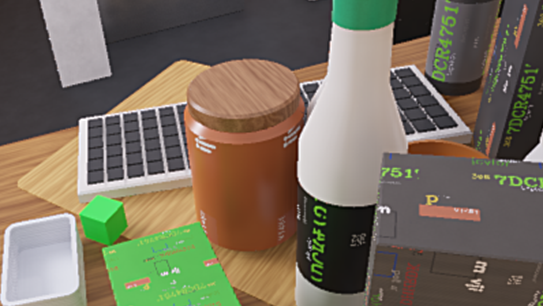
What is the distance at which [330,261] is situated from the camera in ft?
1.299

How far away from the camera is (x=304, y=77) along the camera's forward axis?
28.47 inches

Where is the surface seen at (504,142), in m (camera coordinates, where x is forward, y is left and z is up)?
(0.518, -0.170, 0.005)

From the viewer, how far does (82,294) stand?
0.439 metres

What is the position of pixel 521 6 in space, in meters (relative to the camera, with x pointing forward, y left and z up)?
(0.495, -0.170, 0.100)

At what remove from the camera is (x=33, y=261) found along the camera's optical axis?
0.486 m

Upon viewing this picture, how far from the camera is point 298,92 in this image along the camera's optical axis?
446 millimetres

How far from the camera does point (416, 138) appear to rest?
59.5cm

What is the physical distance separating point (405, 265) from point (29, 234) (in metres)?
0.344

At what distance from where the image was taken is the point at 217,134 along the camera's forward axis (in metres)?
0.433

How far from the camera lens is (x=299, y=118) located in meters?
0.451
